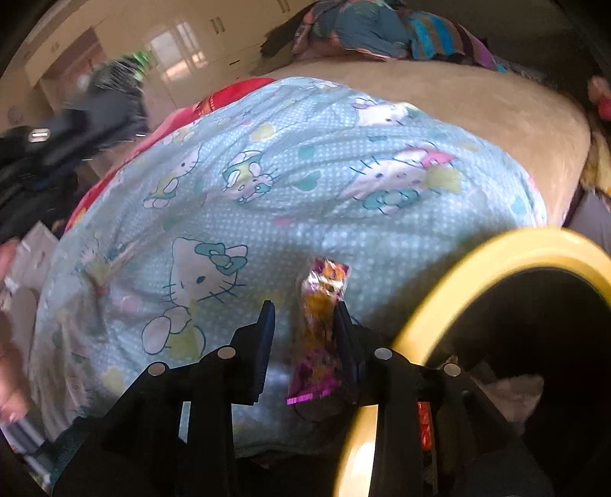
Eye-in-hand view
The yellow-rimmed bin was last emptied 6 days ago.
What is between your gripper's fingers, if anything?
A shiny, colourful wrapper
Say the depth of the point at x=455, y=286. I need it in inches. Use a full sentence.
From the lens, the point at x=455, y=286 is about 4.0 inches away.
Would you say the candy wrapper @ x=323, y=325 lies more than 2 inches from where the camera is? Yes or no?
yes
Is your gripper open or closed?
Partly open, around a wrapper
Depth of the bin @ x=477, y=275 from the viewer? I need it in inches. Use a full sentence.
The z-distance from the camera to the bin @ x=477, y=275 is 4.0 inches.
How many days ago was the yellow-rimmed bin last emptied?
6 days ago
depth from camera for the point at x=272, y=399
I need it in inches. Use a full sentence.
The camera is separated from the point at x=272, y=399 by 4.7 inches.
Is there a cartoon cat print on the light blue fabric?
Yes
